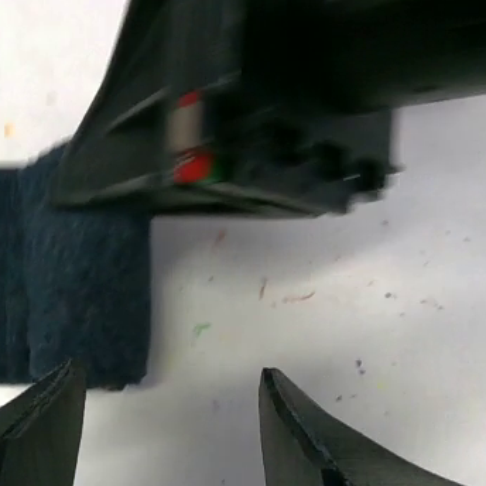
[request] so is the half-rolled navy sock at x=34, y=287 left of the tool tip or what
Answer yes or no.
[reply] Yes.
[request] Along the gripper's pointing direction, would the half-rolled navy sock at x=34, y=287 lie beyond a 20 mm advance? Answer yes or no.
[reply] Yes.
